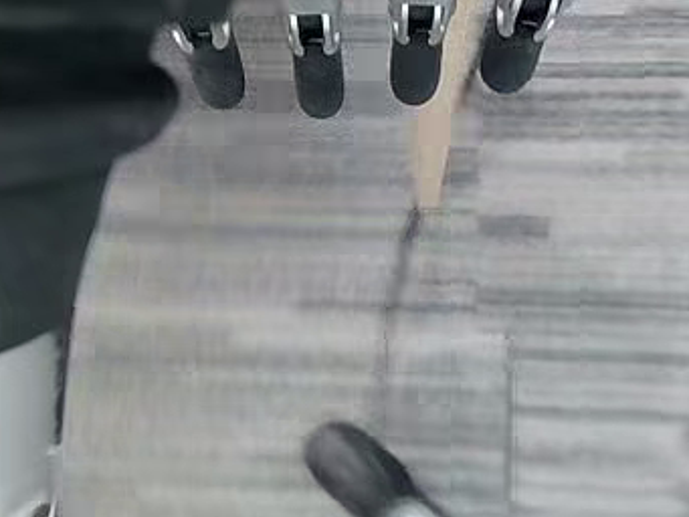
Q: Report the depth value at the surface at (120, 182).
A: Around 57.4 cm.
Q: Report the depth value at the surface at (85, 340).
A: Around 56.5 cm.
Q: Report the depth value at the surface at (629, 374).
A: Around 57.0 cm.
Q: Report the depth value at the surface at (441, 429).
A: Around 56.6 cm.
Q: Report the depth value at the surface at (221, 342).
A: Around 56.7 cm.
